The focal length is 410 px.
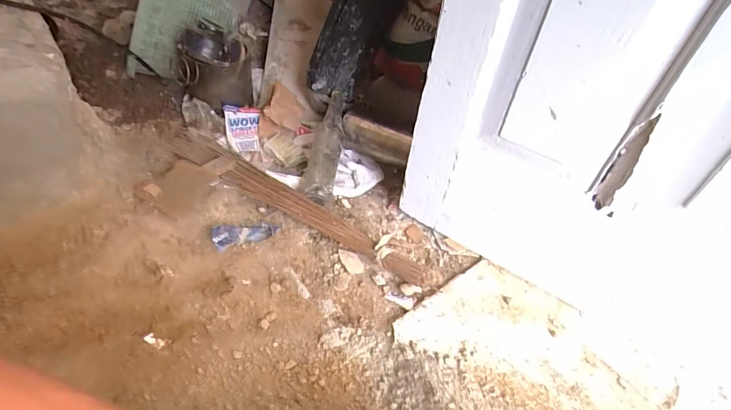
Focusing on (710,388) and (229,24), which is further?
(229,24)

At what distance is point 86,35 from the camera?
1.170 metres

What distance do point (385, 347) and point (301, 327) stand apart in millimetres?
127

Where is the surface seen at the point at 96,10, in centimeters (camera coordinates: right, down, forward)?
(-86.0, -62.3, 131.3)

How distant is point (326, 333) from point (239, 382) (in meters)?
0.134

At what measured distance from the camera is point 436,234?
0.748m

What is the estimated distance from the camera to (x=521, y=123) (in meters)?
0.543

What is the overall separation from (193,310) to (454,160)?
45.9 cm

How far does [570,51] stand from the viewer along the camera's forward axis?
46.1 centimetres

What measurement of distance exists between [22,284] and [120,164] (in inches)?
10.28

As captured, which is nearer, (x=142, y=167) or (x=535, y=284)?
(x=535, y=284)

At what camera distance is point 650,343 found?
24.04 inches

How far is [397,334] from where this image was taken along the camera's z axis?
0.602 metres

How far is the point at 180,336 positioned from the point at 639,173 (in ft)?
2.104

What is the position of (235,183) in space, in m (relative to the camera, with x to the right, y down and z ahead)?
(-0.251, -0.042, 0.793)

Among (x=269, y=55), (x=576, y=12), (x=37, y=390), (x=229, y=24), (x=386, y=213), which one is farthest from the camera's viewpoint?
(x=269, y=55)

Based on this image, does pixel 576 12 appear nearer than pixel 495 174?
Yes

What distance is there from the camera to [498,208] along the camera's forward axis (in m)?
0.641

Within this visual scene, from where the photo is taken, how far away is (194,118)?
0.947 meters

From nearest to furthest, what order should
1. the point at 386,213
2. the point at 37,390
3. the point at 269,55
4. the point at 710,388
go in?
1. the point at 37,390
2. the point at 710,388
3. the point at 386,213
4. the point at 269,55

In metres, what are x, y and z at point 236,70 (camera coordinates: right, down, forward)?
(-0.292, -0.305, 0.928)

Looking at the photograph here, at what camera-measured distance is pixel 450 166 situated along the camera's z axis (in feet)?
2.130

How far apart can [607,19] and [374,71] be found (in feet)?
2.006
